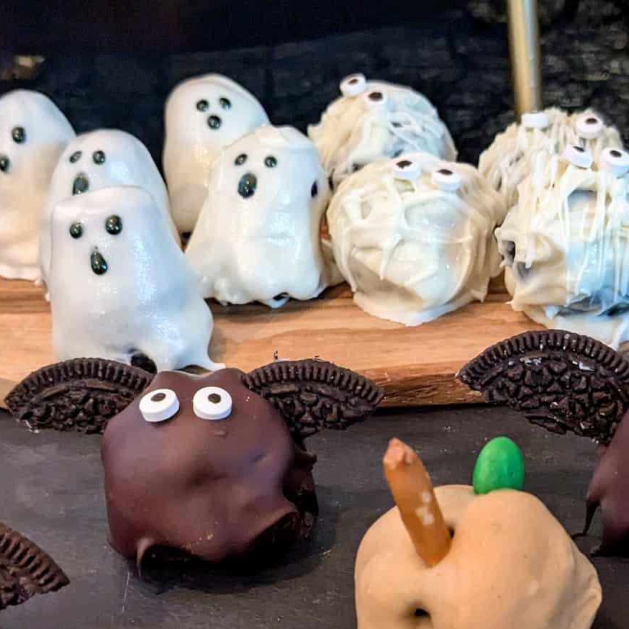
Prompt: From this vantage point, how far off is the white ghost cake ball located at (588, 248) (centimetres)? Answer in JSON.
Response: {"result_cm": 36.9}

